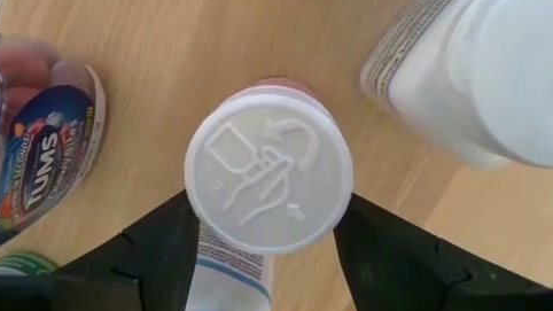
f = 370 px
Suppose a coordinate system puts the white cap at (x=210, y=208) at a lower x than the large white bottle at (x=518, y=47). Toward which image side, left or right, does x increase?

Right.

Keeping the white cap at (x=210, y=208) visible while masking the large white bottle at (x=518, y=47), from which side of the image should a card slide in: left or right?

Right.

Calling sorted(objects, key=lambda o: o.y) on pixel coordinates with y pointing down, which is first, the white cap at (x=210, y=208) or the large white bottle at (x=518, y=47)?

The large white bottle.

